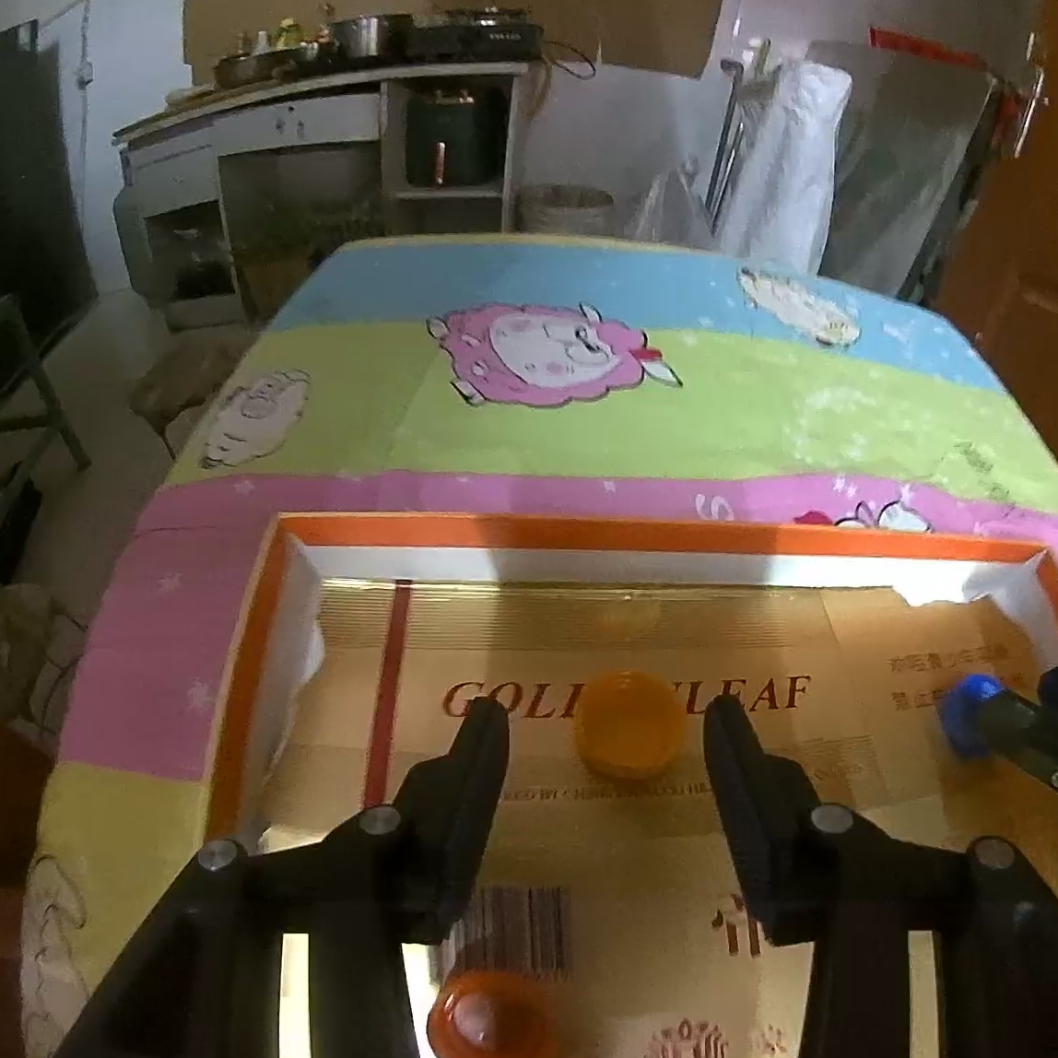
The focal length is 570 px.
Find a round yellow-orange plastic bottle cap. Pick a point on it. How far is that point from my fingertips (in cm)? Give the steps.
Where the fingertips would meet: pixel (609, 712), depth ≈ 13.1 cm
Round yellow-orange plastic bottle cap: pixel (628, 717), depth ≈ 15.0 cm
Ahead = object depth - fingertip depth = 15.0 - 13.1 = 1.9 cm
Right of the fingertips ≈ 0.5 cm
Down from the fingertips ≈ 0.6 cm
Distance = sqrt(ahead^2 + right^2 + down^2) = sqrt(1.9^2 + 0.5^2 + 0.6^2) = 2.1 cm
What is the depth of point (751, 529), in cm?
17.3
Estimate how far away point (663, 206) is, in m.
0.95
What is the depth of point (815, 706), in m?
0.17
